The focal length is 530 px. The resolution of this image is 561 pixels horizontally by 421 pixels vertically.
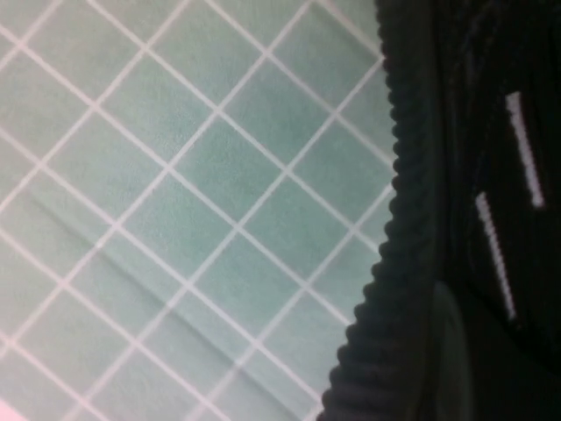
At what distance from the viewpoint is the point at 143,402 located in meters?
0.28

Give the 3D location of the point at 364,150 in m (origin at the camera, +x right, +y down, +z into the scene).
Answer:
(0.047, -0.040, 0.294)

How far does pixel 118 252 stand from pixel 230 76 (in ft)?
0.36

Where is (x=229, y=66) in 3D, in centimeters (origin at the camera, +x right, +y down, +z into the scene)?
(-2.7, -8.4, 28.9)

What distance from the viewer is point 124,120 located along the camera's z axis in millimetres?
277

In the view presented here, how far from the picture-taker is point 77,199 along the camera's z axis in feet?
0.90

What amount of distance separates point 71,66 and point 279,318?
0.570 feet

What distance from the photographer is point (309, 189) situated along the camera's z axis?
29.0 centimetres

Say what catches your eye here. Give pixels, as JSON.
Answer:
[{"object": "ribbed sole", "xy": [387, 263]}]

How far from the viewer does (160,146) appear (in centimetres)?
27.8

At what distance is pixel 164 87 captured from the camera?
0.28 m

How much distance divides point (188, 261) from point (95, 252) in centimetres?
4.7

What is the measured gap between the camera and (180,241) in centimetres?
27.8

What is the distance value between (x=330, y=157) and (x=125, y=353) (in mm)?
151

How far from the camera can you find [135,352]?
27.9 centimetres
